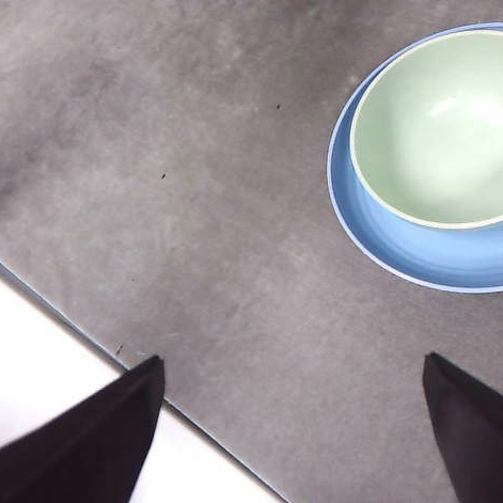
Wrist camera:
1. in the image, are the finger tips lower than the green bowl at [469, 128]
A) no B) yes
B)
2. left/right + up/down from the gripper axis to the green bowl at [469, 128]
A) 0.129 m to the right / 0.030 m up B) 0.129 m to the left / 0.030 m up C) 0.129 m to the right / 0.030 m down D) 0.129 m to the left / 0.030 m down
A)
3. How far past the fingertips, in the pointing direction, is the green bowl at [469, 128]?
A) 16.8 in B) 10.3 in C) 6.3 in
B)
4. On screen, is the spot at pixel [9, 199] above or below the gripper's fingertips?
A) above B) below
A)
